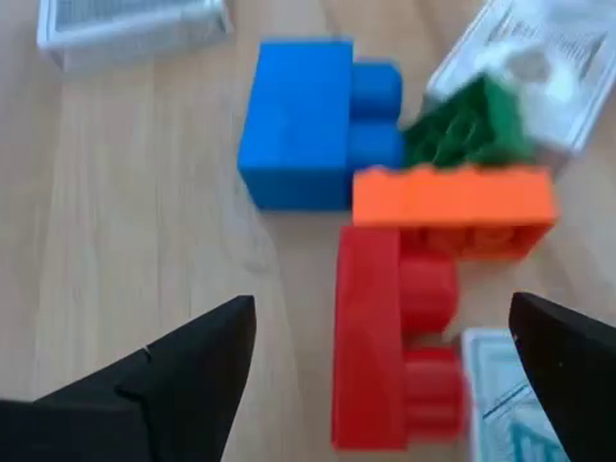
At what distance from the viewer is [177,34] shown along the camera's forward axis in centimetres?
21.3

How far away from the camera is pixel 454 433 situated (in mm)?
105

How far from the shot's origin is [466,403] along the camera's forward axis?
10.7 cm

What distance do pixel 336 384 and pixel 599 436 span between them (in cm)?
5.9

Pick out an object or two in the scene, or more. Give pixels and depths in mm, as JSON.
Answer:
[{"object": "red block", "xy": [380, 336], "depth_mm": 112}]

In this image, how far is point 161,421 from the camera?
6.4 centimetres

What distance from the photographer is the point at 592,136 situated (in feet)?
0.548

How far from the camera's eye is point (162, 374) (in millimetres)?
67

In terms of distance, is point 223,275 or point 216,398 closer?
point 216,398

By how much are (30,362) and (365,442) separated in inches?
4.90

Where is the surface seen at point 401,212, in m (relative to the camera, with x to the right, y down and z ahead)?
(0.029, -0.006, 0.126)

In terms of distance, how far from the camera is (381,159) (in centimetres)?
14.1

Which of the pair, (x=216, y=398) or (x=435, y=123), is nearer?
(x=216, y=398)

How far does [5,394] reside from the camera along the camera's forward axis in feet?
0.493

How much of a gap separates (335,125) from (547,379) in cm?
10.0

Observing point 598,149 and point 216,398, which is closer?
point 216,398

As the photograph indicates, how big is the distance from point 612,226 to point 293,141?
0.125 m

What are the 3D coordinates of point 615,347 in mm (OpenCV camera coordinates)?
(55, 21, 69)
